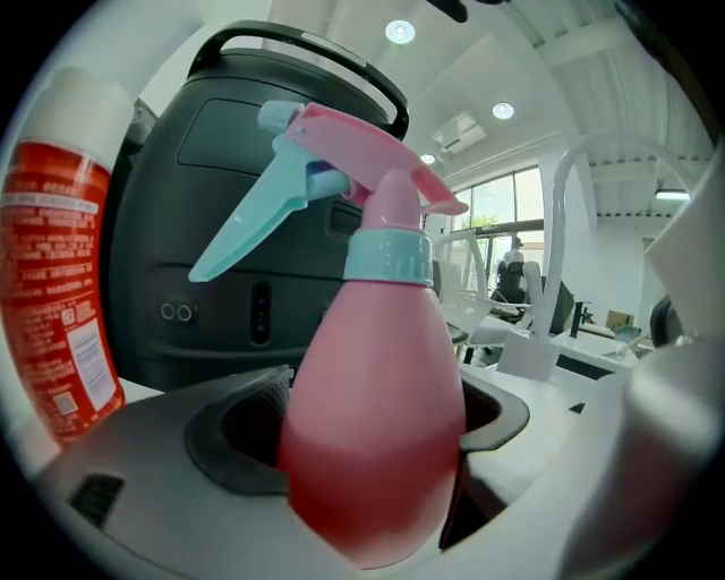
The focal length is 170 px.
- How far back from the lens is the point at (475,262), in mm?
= 750
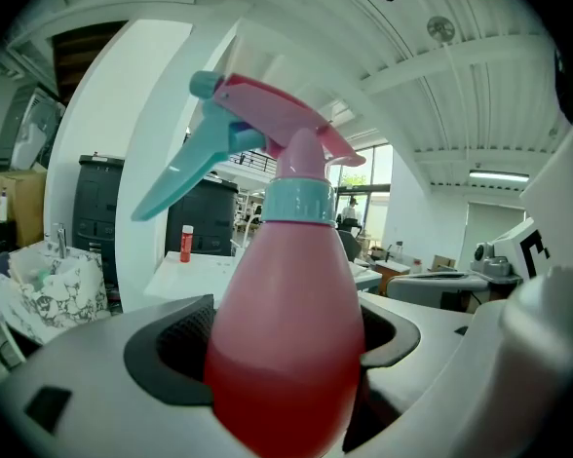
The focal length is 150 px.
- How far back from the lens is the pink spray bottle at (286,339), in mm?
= 51
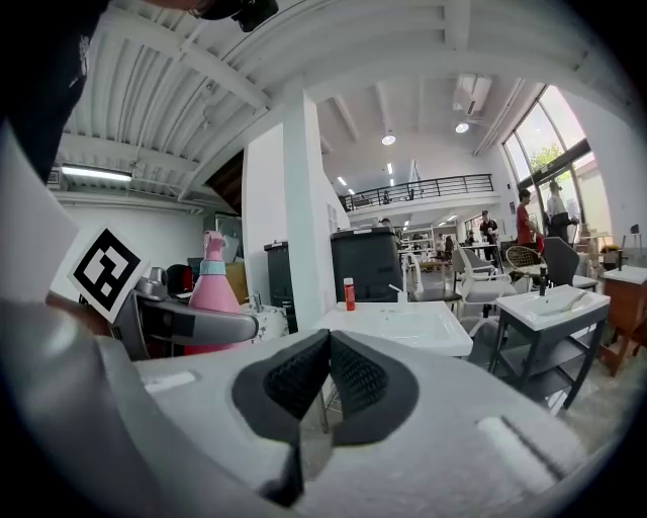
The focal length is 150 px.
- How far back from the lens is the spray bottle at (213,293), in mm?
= 146
